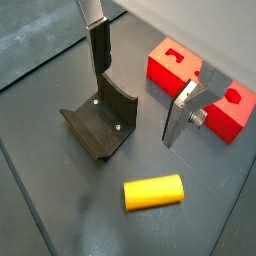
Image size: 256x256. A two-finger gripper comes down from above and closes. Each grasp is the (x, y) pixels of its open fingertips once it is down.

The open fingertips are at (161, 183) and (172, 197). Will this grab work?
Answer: No

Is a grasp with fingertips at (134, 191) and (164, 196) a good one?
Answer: No

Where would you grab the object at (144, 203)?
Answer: [[149, 174], [156, 215]]

